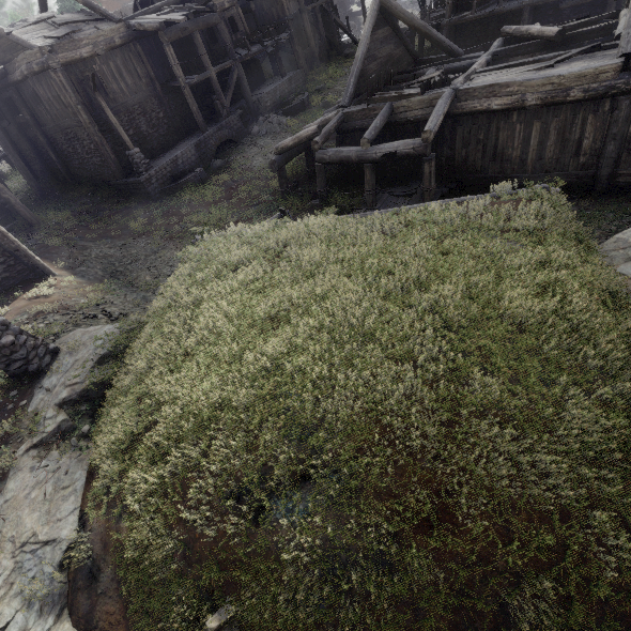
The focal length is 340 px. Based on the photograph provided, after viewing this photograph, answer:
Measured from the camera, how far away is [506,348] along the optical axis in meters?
4.45

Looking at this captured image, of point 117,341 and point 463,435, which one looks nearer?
point 463,435

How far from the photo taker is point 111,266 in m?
14.4

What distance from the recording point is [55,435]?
6.18 meters

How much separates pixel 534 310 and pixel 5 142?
25599 mm

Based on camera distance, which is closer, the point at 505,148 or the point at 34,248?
the point at 505,148

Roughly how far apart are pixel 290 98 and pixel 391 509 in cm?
2723

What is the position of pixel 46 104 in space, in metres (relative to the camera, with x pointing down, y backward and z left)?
(-11.01, -17.67, 14.06)

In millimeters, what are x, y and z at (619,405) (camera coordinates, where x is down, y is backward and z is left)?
(1026, -3927, -3438)

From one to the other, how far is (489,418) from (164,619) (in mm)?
4330

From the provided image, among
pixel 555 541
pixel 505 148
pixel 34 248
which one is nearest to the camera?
pixel 555 541

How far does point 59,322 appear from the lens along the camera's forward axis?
9.28 metres

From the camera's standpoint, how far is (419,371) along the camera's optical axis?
168 inches

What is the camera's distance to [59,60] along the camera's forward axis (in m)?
15.8

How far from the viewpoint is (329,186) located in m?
16.3

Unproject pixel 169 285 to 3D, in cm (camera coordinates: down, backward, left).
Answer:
(-66, -741, 319)

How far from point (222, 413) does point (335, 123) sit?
528 inches

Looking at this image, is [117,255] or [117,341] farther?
[117,255]

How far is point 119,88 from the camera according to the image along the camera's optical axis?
59.8 feet

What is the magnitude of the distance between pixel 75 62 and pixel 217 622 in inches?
895

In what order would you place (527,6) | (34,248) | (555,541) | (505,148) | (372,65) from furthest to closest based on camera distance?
(527,6) > (372,65) > (34,248) > (505,148) > (555,541)

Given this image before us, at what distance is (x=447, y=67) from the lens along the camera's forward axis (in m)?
15.5

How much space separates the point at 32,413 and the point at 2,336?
5.67ft
